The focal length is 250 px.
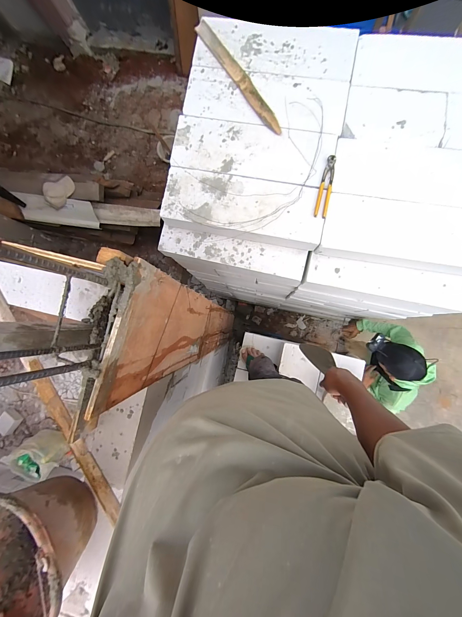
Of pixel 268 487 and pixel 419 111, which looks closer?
pixel 268 487

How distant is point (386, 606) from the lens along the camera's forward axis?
0.133 m

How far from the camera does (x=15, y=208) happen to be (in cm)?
206.9

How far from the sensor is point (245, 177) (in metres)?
0.931

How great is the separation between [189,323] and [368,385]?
1331 millimetres

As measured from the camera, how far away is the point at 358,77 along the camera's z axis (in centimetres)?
90.5

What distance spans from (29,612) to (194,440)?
530mm

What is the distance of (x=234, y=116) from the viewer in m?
0.943

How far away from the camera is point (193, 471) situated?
0.279 meters

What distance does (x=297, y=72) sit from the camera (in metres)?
0.930

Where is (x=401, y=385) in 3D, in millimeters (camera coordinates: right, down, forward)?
(901, 405, 1345)

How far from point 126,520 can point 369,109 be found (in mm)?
1273

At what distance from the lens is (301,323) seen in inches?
102.30

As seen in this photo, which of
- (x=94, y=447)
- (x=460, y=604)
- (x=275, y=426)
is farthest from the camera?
(x=94, y=447)

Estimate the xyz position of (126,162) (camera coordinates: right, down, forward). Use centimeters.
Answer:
(-99.1, -139.3, 242.4)

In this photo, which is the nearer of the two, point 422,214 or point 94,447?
point 94,447

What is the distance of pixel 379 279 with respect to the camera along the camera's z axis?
97.0cm

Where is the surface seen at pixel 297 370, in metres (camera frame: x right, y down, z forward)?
(0.327, 0.306, 1.254)

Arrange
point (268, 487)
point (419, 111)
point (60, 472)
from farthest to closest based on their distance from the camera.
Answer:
point (60, 472) → point (419, 111) → point (268, 487)

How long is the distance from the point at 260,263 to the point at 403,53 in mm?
882

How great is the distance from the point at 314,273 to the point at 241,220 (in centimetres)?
34.5

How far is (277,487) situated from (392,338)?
164.3 centimetres

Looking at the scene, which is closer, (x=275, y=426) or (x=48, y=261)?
(x=48, y=261)
